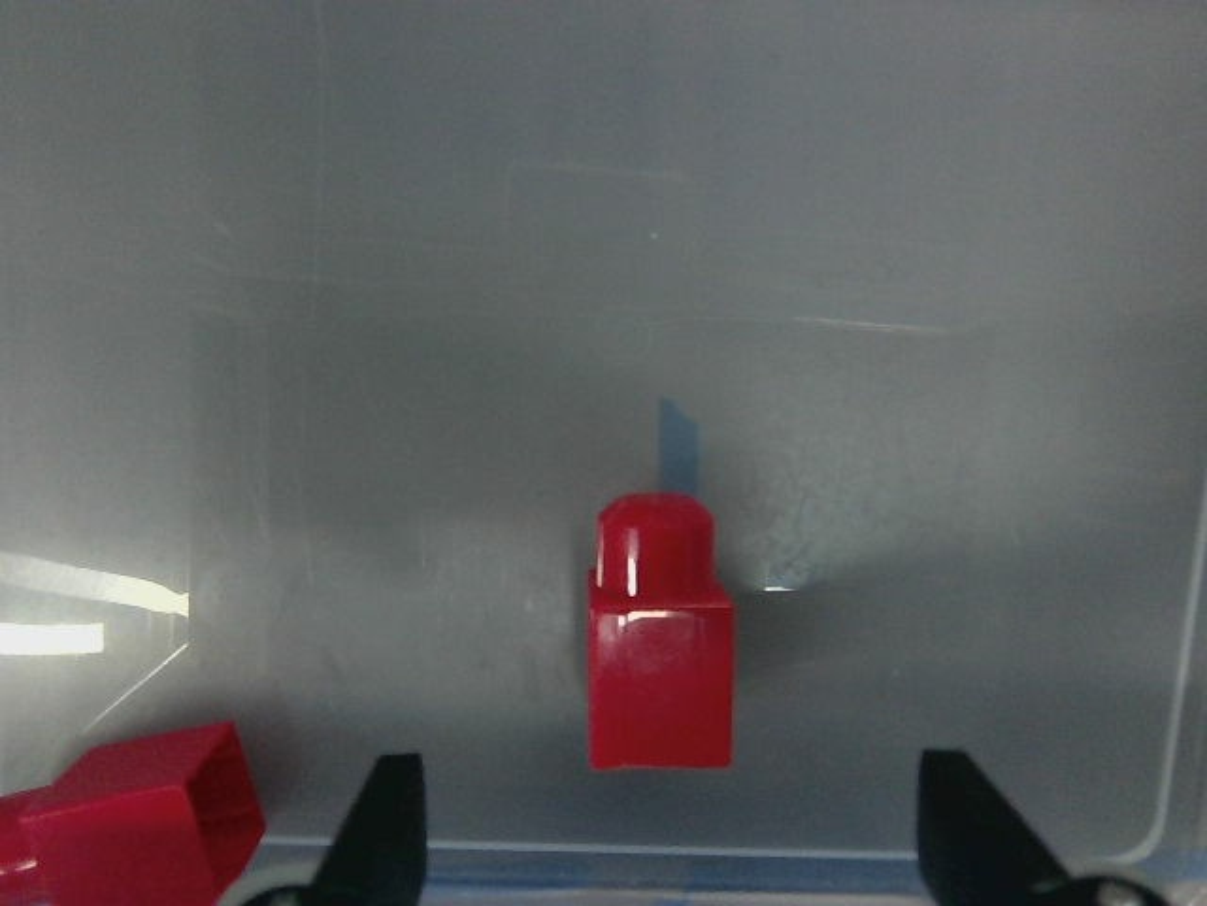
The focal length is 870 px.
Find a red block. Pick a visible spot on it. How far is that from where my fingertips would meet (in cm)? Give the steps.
Where the fingertips would meet: pixel (675, 770), depth ≈ 16.0 cm
Red block: pixel (662, 652), depth ≈ 18.6 cm
Forward = object depth - fingertip depth = 18.6 - 16.0 = 2.6 cm
Right of the fingertips ≈ -0.1 cm
Down from the fingertips ≈ -1.6 cm
Distance = sqrt(forward^2 + right^2 + down^2) = sqrt(2.6^2 + (-0.1)^2 + (-1.6)^2) = 3.1 cm
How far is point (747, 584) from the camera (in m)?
0.223
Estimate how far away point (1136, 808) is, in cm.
23.7
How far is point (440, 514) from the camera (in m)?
0.216
